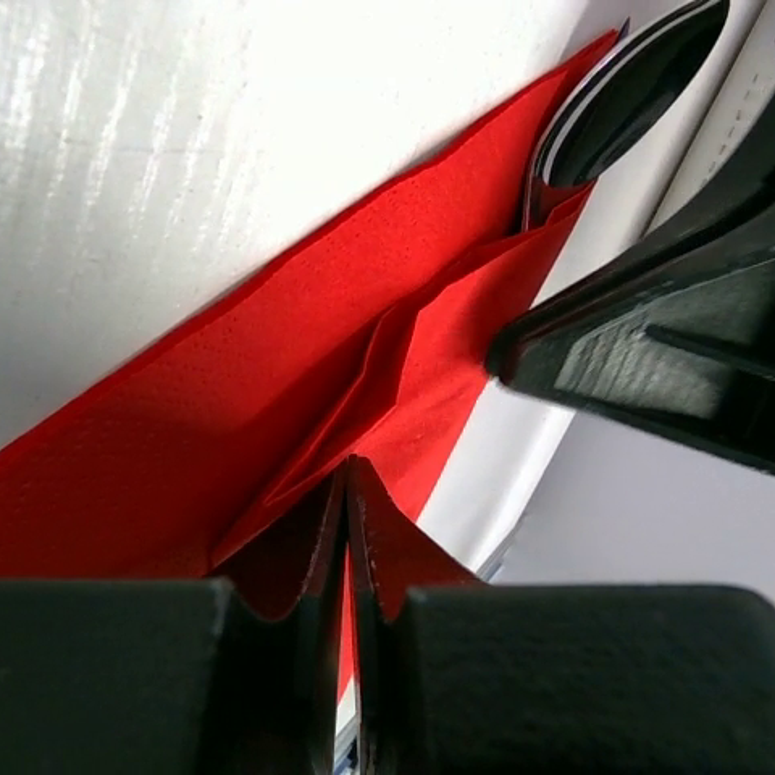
Which side of the spoon near (630, 81) would you tap to send it toward the middle of the picture, right or left?
Answer: right
Scanning the photo from its left edge to its right, does the centre come before or after the spoon near (630, 81)?
Answer: before
